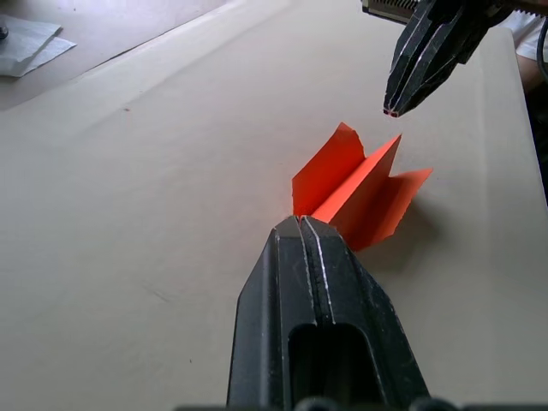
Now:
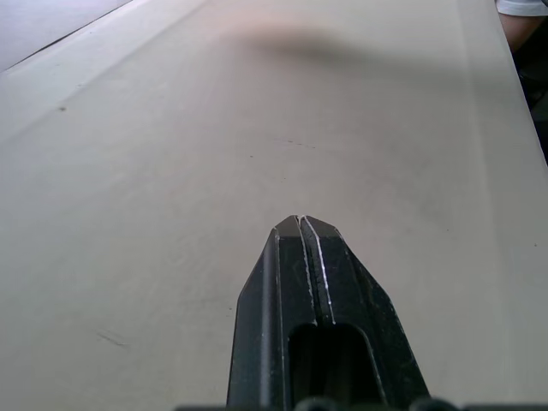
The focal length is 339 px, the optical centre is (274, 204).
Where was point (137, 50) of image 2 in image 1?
[190, 66]
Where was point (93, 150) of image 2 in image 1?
[150, 146]
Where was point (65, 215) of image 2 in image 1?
[126, 196]
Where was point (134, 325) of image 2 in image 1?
[180, 289]
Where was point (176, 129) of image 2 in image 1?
[221, 136]
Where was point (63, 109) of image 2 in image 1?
[127, 110]
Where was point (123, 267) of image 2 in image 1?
[173, 243]
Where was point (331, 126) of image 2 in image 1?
hidden
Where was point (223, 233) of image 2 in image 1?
[256, 225]
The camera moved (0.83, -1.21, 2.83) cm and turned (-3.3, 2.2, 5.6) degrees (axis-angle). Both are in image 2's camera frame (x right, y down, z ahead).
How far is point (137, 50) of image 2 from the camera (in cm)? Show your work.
In image 1: (190, 66)
Lens distortion: small
With the camera's turn undone = (190, 66) rotated by (3.3, -2.2, -5.6) degrees = (159, 51)
Parallax in x = 159 − 137 = 22 px
Pixels from centre = 159 − 274 = -115 px
Depth = (focal length × move right − pixels from centre × move ahead) ÷ parallax = (339 × 0.83 − (-115) × 2.83) ÷ 22 = (281.37 − (-325.45)) ÷ 22 = 606.82 ÷ 22 = 27.6 cm
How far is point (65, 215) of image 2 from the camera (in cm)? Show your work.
In image 1: (126, 196)
Lens distortion: small
With the camera's turn undone = (126, 196) rotated by (3.3, -2.2, -5.6) degrees = (109, 192)
Parallax in x = 109 − 65 = 44 px
Pixels from centre = 109 − 274 = -165 px
Depth = (focal length × move right − pixels from centre × move ahead) ÷ parallax = (339 × 0.83 − (-165) × 2.83) ÷ 44 = (281.37 − (-466.95)) ÷ 44 = 748.32 ÷ 44 = 17.0 cm
